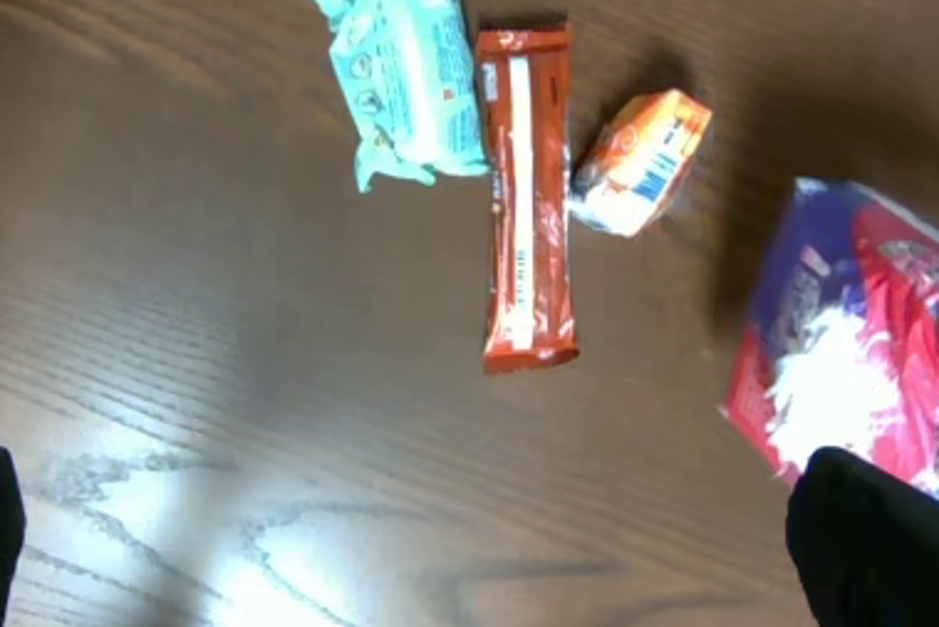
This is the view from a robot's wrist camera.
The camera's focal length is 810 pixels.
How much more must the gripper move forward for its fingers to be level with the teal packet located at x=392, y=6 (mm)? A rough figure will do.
317 mm.
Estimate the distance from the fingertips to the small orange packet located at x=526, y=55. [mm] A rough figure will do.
342 mm.
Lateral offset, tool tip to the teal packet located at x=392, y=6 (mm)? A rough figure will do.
4 mm to the left.
